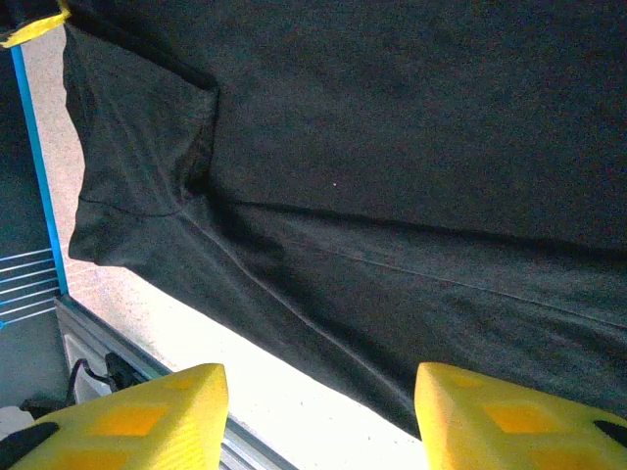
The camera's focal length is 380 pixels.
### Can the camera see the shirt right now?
Yes.

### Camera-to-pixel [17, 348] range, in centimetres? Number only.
65.9

